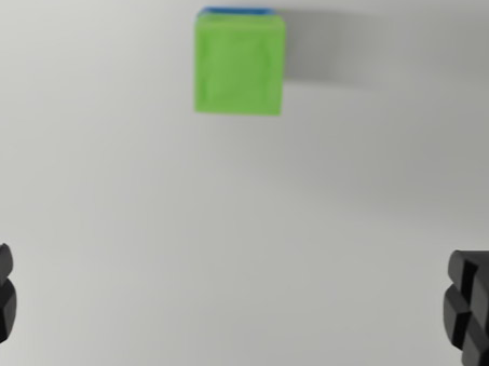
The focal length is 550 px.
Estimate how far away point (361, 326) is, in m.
0.498
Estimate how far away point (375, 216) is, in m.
0.468
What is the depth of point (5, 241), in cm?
47.7
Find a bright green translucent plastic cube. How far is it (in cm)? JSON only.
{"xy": [239, 43], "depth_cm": 32.0}
